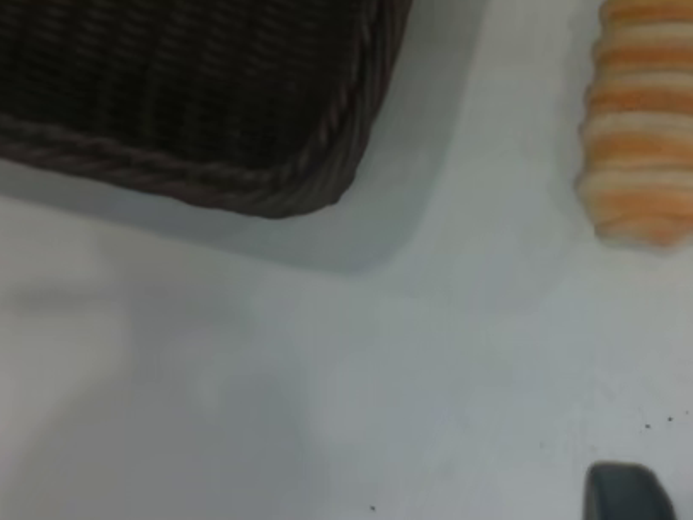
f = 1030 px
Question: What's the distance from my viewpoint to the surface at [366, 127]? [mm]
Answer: 375 millimetres.

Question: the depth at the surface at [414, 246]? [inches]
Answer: Somewhere near 17.1 inches.

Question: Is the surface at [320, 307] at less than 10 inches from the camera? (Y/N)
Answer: N

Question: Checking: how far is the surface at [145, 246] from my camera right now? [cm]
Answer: 46.5 centimetres or so.

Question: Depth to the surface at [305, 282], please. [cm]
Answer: Around 44.2 centimetres.

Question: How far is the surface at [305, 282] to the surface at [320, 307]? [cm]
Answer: Around 1.3 centimetres.

